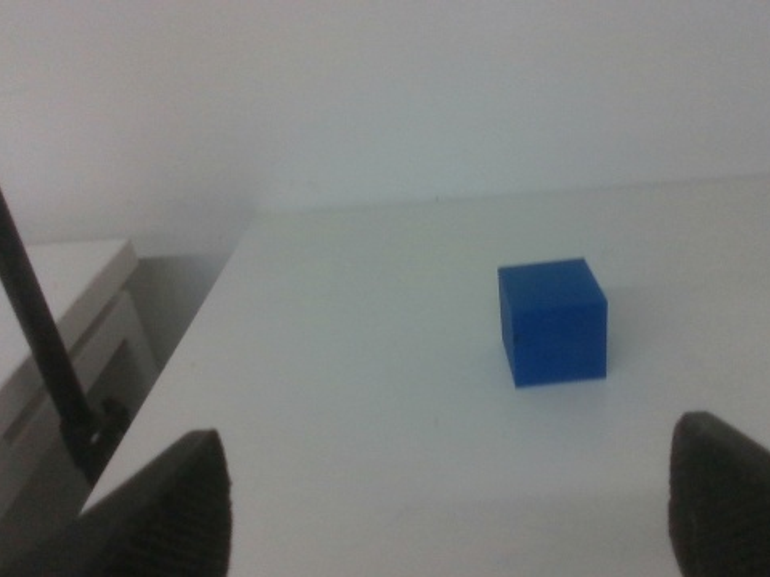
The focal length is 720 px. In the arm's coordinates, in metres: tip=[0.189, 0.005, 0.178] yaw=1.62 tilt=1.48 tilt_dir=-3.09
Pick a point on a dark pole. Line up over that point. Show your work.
Dark pole: pixel (10, 258)
Spot straight below the gripper: below the image
Offset right in the image ≈ -0.270 m
Offset up in the image ≈ 0.318 m
Image right, in the arm's axes = (cos(yaw), sin(yaw)) = (cos(1.62), sin(1.62)) = (-0.049, 0.999)
Image up, in the arm's axes = (-sin(yaw), cos(yaw)) = (-0.999, -0.049)
Move = offset right × image right + offset up × image up = -0.270 × (-0.049, 0.999) + 0.318 × (-0.999, -0.049) = (-0.304, -0.285) m
Goal = tip + move = (0.189, 0.005) + (-0.304, -0.285) = (-0.115, -0.280) m
Length of the move = √((-0.304)² + (-0.285)²) = 0.417 m
Lined up already (within 0.02 m)? 0.417 ≥ 0.02, so no
